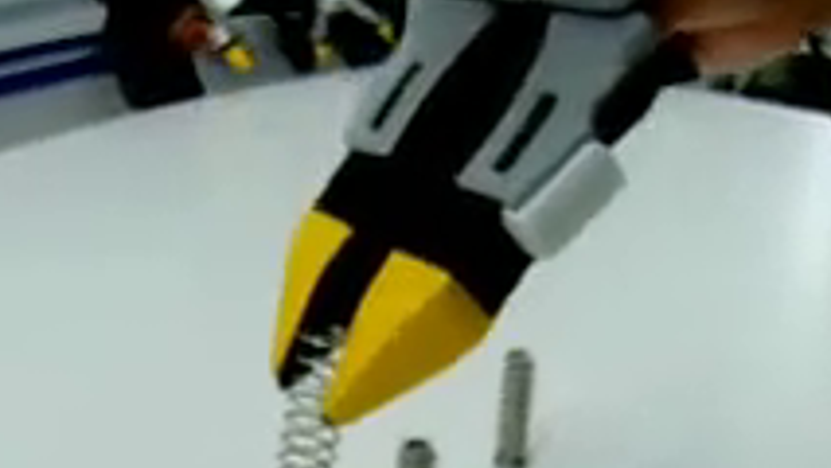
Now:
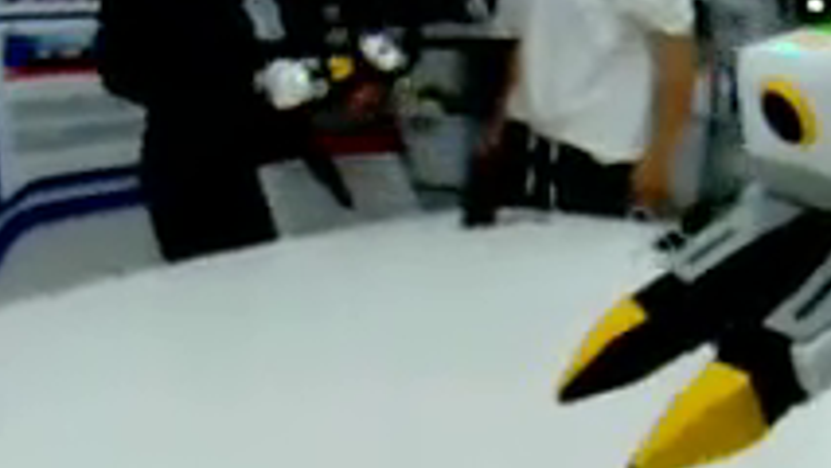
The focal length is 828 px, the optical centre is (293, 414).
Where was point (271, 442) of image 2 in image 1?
[202, 268]
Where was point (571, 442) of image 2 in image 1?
hidden
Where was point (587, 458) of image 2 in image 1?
hidden
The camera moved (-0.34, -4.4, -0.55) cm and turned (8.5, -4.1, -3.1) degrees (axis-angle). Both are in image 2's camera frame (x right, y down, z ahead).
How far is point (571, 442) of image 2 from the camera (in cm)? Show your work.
Match in image 1: hidden, so can't triangulate
Depth ≈ 64.0 cm
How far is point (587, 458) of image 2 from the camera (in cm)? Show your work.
Match in image 1: hidden, so can't triangulate
Depth ≈ 61.6 cm
